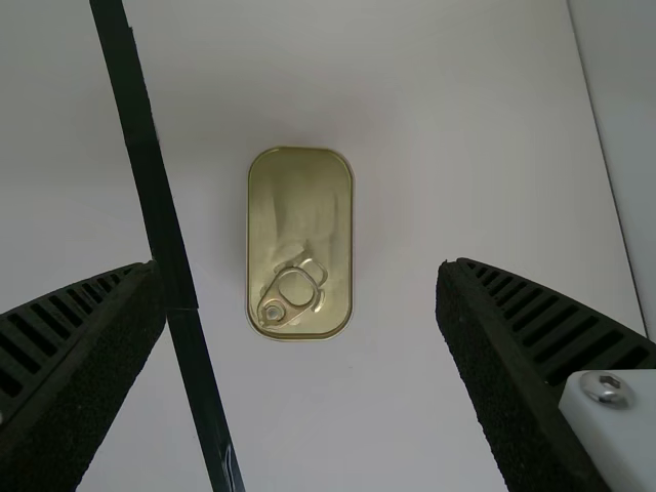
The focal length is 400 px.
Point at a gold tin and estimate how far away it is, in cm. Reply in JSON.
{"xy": [299, 287], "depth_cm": 21.1}
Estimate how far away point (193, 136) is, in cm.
24.9
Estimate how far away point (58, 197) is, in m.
0.24
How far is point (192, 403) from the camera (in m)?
0.24
